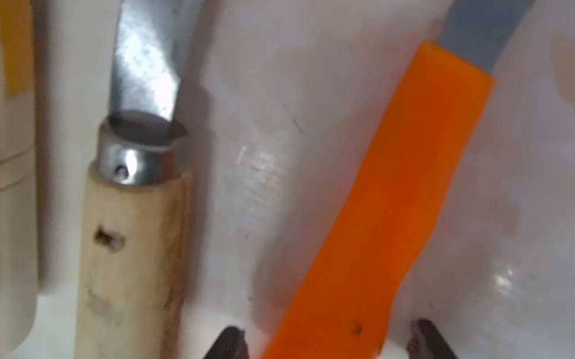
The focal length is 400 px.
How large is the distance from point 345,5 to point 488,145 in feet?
0.131

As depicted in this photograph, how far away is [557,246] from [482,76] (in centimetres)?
4.0

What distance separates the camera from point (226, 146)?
0.094 metres

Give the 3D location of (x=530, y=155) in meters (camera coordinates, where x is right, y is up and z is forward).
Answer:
(0.050, 0.005, 0.077)

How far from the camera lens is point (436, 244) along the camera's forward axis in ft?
0.294

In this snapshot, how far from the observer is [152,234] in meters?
0.087

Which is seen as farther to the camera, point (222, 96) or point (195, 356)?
point (195, 356)

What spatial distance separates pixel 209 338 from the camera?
0.378 ft

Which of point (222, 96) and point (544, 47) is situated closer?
point (544, 47)

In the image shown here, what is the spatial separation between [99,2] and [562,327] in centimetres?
12.3

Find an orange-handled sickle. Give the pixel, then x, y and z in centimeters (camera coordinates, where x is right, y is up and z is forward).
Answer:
(389, 196), at (2.0, -0.3, 7.8)

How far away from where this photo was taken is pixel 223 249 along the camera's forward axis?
0.104 metres

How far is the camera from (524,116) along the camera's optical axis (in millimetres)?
75

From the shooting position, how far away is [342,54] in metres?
0.080

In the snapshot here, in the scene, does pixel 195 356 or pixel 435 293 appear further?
pixel 195 356

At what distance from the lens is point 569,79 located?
0.070m

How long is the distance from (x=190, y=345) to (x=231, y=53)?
75mm

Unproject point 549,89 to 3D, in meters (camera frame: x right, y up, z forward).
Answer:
(0.051, 0.016, 0.072)
